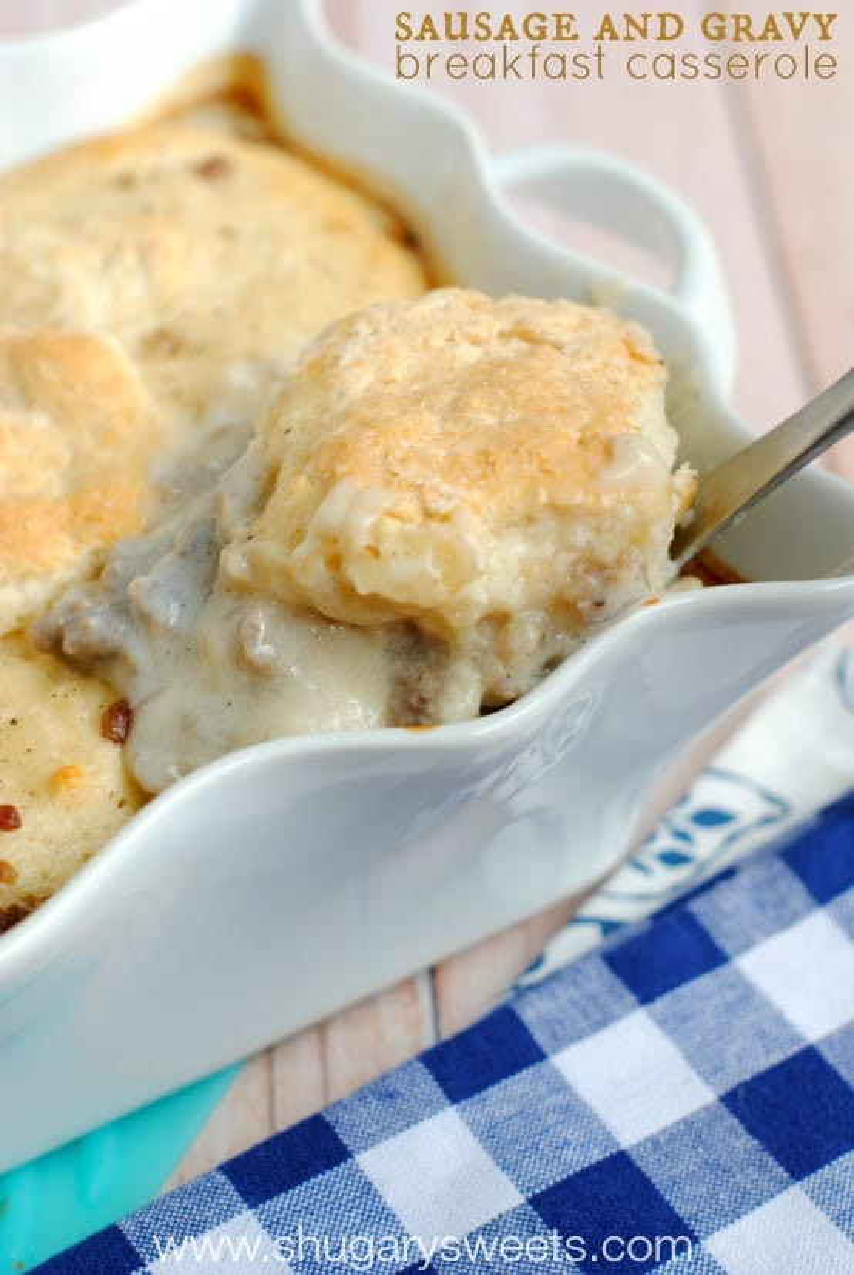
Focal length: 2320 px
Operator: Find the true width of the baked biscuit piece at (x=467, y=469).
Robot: 0.069 meters
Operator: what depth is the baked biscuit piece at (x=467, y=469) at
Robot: 0.354 meters
